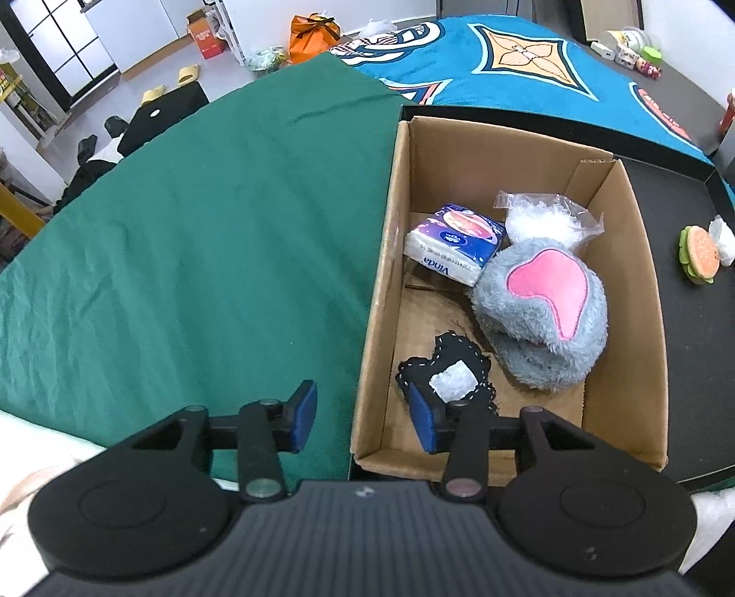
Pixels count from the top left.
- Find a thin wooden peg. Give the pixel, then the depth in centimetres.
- I don't see a thin wooden peg.
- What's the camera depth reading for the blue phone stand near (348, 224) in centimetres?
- I'd need a view that shows the blue phone stand, and this one doesn't.
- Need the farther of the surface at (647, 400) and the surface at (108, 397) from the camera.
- Between the surface at (647, 400) and the surface at (108, 397), the more distant from the lens is the surface at (108, 397).
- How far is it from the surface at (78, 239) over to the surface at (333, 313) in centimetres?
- The actual distance between the surface at (78, 239) and the surface at (333, 313) is close to 38.5 cm.
